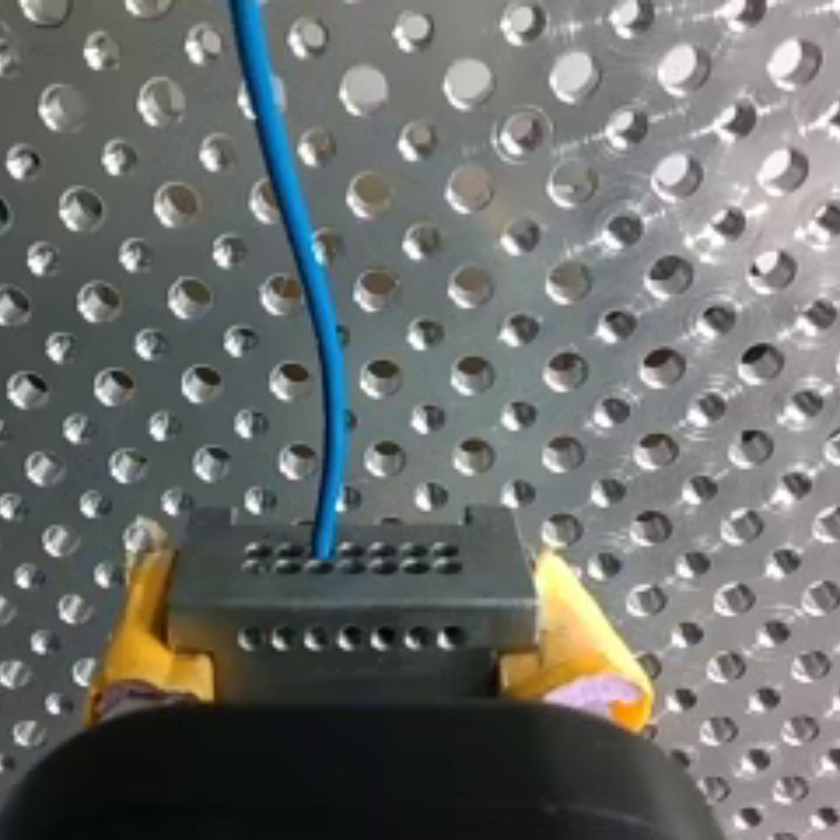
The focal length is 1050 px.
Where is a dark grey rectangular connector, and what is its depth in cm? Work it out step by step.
Position in the image: (383, 621)
Opposite edges: (169, 607), (536, 602)
Span in the image = √((536 - 169)² + (607 - 602)²) = 367 px
Actual span ≈ 4.2 cm
Distance = focal length × actual span / span in the image = 1050 × 4.2 / 367 = 12.0 cm
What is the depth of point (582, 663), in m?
0.116
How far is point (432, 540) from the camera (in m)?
0.129
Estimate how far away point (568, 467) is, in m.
0.240
